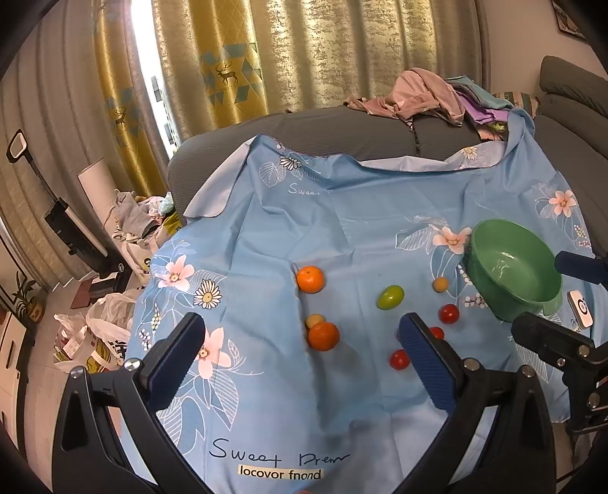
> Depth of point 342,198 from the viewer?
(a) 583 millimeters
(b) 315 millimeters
a
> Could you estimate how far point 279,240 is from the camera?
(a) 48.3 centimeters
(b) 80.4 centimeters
a
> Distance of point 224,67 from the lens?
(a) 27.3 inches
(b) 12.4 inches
a
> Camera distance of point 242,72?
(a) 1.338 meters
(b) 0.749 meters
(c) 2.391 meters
b
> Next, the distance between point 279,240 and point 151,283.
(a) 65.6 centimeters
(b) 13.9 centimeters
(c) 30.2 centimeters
c
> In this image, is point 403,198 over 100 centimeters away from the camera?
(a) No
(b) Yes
a
